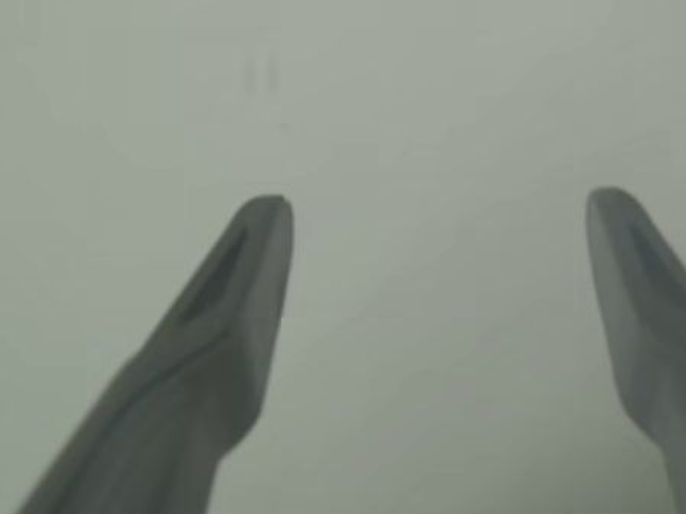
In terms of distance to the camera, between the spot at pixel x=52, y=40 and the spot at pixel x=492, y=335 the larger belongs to the spot at pixel x=492, y=335.
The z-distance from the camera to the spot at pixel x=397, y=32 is 37.3cm.
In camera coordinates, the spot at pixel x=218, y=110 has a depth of 38.9cm.
